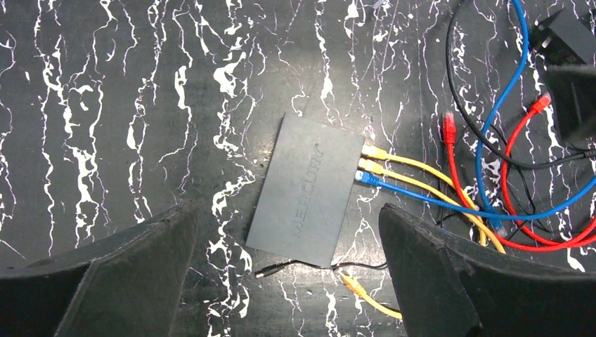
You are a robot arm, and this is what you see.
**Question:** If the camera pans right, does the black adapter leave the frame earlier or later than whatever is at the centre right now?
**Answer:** later

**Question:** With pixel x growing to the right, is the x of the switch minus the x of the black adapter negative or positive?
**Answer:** negative

